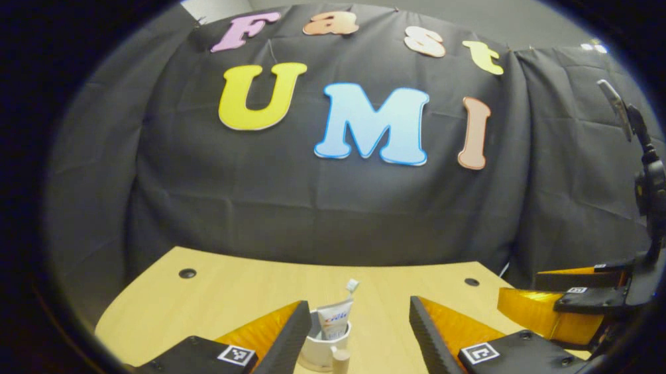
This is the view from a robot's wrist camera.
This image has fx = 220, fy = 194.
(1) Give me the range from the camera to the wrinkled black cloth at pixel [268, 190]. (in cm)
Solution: about 79.0 cm
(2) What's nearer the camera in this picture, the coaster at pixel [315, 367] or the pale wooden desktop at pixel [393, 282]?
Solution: the coaster
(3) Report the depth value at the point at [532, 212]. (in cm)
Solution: about 69.7 cm
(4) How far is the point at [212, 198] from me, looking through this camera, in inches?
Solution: about 30.3 in
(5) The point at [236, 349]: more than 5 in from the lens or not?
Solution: nope
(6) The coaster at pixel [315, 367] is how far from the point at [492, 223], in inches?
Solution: about 39.8 in
